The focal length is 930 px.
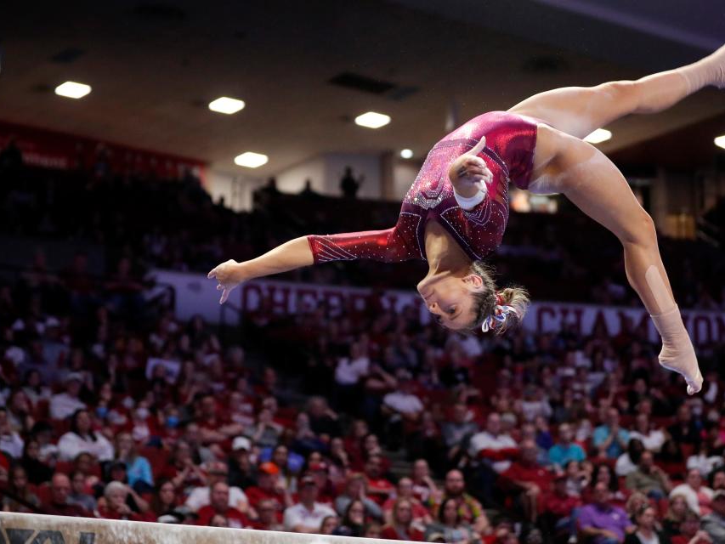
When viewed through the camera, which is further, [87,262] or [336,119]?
[336,119]

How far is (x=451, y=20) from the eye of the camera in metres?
7.86

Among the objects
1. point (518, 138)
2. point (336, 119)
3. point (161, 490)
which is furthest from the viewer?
point (336, 119)

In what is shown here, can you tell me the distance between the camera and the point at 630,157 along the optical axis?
15.9 meters

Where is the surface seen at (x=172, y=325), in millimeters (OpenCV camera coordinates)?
(-1937, 543, 9570)

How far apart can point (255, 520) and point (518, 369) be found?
14.4ft

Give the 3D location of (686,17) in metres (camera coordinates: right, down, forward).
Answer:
(2.37, -1.87, 6.82)

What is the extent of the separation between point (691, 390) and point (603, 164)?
1.11 m

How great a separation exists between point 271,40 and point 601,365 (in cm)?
541

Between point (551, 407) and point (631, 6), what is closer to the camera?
point (631, 6)

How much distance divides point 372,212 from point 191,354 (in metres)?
6.45

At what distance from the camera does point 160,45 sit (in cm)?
1129

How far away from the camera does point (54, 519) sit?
10.3 feet

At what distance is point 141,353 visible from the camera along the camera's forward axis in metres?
8.66

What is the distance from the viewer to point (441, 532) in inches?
282

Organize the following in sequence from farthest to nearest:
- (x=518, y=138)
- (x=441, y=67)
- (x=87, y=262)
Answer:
(x=87, y=262), (x=441, y=67), (x=518, y=138)

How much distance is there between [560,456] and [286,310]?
173 inches

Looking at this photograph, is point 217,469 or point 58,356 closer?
point 217,469

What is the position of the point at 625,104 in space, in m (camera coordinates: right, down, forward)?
(1.12, -0.71, 3.96)

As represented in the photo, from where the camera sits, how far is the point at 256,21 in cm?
1037

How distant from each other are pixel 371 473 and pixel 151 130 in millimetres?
9088

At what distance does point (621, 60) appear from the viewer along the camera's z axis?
7.19 metres

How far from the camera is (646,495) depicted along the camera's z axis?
313 inches
